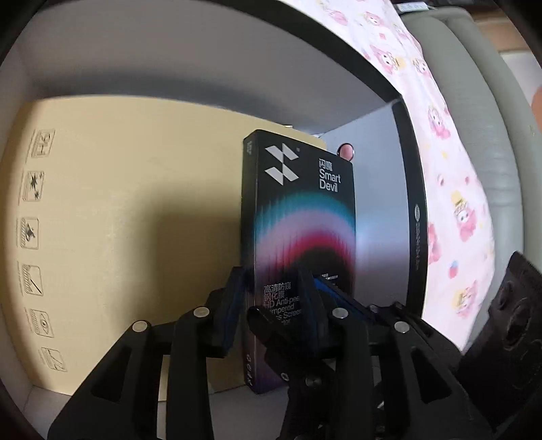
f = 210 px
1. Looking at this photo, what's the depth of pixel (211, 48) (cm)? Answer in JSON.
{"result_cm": 8.7}
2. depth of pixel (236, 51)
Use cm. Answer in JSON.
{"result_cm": 9.3}
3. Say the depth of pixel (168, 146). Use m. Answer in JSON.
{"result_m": 0.123}
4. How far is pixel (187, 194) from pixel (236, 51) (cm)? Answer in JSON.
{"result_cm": 9.8}
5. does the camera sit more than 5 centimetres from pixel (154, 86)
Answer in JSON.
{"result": true}
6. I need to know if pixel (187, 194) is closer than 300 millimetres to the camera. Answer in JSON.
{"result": true}
